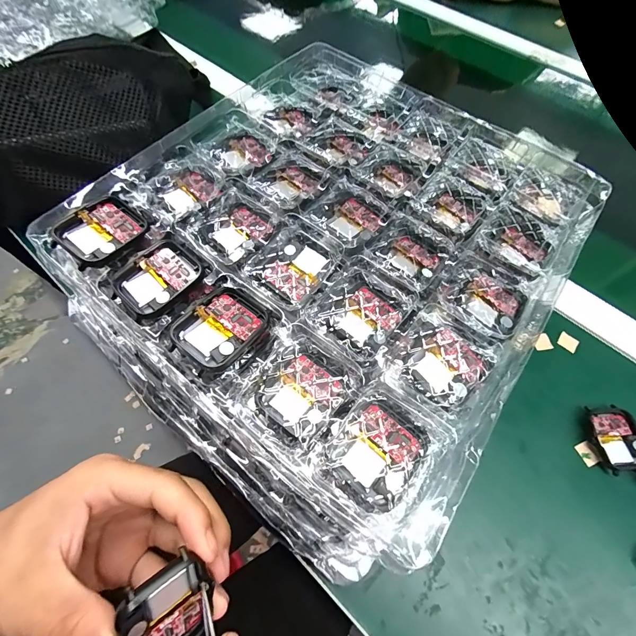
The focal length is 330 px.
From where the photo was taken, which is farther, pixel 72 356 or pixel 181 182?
pixel 72 356

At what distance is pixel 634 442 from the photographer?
0.808 feet

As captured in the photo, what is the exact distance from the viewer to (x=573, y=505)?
0.23m

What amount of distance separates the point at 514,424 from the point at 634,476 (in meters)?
0.09

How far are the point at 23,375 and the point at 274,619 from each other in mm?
1004

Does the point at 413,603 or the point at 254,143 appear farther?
the point at 254,143

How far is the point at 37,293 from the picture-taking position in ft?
3.46

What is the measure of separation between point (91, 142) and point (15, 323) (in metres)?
1.04

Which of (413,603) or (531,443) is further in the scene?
(531,443)

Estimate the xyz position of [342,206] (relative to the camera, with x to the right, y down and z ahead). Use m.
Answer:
(0.017, -0.077, 0.226)

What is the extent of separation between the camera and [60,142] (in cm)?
28.4

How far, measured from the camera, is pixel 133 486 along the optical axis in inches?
6.54

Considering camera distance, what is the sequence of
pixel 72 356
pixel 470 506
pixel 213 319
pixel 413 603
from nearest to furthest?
pixel 213 319, pixel 413 603, pixel 470 506, pixel 72 356

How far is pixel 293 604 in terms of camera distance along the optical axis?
396 millimetres

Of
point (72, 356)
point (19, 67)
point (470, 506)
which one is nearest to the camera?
point (470, 506)

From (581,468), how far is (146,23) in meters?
0.74

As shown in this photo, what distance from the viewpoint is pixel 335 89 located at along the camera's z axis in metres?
0.28

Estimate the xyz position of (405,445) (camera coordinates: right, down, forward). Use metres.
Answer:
(0.041, 0.060, 0.154)

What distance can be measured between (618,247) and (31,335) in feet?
5.07

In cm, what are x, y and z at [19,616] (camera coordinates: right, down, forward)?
(-12.3, 12.3, 13.4)

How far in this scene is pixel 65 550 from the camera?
15.6 centimetres

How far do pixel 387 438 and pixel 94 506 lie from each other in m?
0.15

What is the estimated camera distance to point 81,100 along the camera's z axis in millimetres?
289
